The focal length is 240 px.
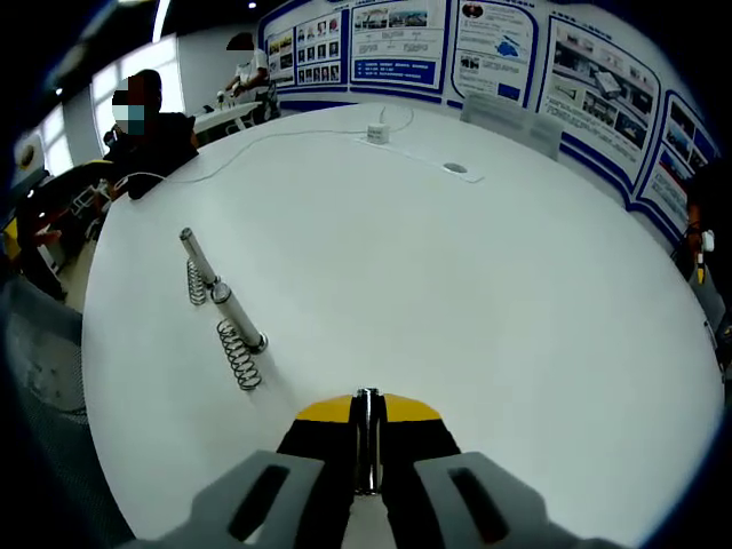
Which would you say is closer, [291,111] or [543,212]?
[543,212]

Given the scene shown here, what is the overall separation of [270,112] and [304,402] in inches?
137.16

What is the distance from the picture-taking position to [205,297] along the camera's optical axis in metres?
0.17

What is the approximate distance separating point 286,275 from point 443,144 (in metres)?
0.47

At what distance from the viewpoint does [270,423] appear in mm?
115

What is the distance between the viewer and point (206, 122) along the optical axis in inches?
50.68

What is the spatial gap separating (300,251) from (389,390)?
141 mm

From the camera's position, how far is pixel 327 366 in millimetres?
142

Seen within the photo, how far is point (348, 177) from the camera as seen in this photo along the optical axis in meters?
0.31

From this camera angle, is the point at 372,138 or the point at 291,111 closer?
the point at 372,138

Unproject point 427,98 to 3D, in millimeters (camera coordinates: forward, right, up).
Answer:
(1707, 527, 1711)

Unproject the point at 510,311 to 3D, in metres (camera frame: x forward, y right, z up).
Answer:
(0.172, 0.114, -0.023)

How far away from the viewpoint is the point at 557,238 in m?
0.25

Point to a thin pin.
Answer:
[366,440]

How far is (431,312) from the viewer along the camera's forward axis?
170 millimetres

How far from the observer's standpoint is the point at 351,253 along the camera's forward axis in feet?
0.68

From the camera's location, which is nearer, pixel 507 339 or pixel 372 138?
pixel 507 339

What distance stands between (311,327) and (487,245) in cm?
18.6
